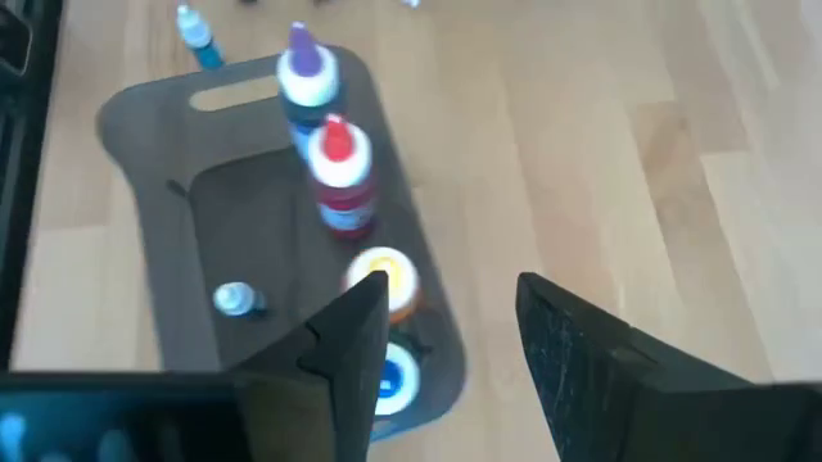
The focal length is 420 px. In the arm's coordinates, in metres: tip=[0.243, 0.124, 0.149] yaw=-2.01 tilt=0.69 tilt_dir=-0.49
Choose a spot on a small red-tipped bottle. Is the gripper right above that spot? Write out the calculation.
Small red-tipped bottle: at (341, 162)
Going straight down, the gripper lands at: (414, 343)
Error right in the picture ≈ -0.040 m
Error up in the picture ≈ 0.075 m
Picture right, in the arm's axes = (cos(yaw), sin(yaw)) = (cos(-2.01), sin(-2.01)) = (-0.425, -0.905)
Picture up, in the arm's axes = (-sin(yaw), cos(yaw)) = (0.905, -0.425)
Move = error right * picture right + error up * picture up = -0.040 * (-0.425, -0.905) + 0.075 * (0.905, -0.425) = (0.085, 0.004) m
Target = tip + move = (0.243, 0.124) + (0.085, 0.004) = (0.328, 0.128) m
Length of the move = sqrt(0.085^2 + 0.004^2) = 0.085 m
Lined up (within 0.02 m)? 0.085 >= 0.02, so no
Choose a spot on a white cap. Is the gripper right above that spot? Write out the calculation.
White cap: at (235, 293)
Going straight down, the gripper lands at: (414, 343)
Error right in the picture ≈ -0.098 m
Error up in the picture ≈ 0.023 m
Picture right, in the arm's axes = (cos(yaw), sin(yaw)) = (cos(-2.01), sin(-2.01)) = (-0.425, -0.905)
Picture up, in the arm's axes = (-sin(yaw), cos(yaw)) = (0.905, -0.425)
Move = error right * picture right + error up * picture up = -0.098 * (-0.425, -0.905) + 0.023 * (0.905, -0.425) = (0.062, 0.079) m
Target = tip + move = (0.243, 0.124) + (0.062, 0.079) = (0.305, 0.203) m
Length of the move = sqrt(0.062^2 + 0.079^2) = 0.100 m
Lined up (within 0.02 m)? 0.100 >= 0.02, so no
